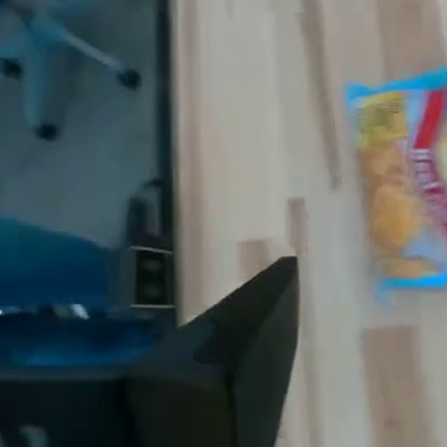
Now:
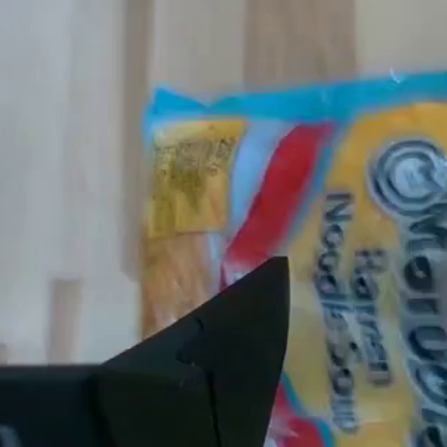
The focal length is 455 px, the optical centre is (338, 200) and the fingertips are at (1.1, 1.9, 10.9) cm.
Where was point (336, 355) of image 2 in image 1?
out of view
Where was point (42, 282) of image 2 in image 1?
[282, 204]
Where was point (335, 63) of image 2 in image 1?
[437, 60]
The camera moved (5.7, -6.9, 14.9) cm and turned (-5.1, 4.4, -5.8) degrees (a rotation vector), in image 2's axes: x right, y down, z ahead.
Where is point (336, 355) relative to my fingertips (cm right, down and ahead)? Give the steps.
Same point in image 1: out of view, so can't triangulate
Estimated depth ~ 13.7 cm
Right of the camera = (x - centre x) * depth / focal length = (336 - 338) * 13.7 / 455 = -0.1 cm
Down from the camera = (y - centre y) * depth / focal length = (355 - 200) * 13.7 / 455 = 4.7 cm
Offset = (right, down, depth) - fingertips = (-0.1, 4.7, 13.7) - (1.1, 1.9, 10.9) = (-1.2, 2.8, 2.8) cm
Between the fingers? no
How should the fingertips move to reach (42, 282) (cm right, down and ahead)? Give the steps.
Same point in image 1: (282, 204)
Lens distortion: small
With the camera's turn undone = (282, 204) rotated by (5.1, -4.4, 5.8) degrees = (248, 156)
Parallax in x = 248 - 42 = 206 px
Pixels from centre = 248 - 338 = -90 px
Depth = (focal length * move right - pixels from centre * move ahead) / parallax = (455 * 5.7 - (-90) * 14.9) / 206 = (2593.5 - (-1341)) / 206 = 3934.5 / 206 = 19.1 cm
Right of the camera ~ -12.6 cm
Down from the camera ~ 3.5 cm
Offset = (right, down, depth) - fingertips = (-12.6, 3.5, 19.1) - (1.1, 1.9, 10.9) = (-13.7, 1.6, 8.2) cm
Between the fingers? no
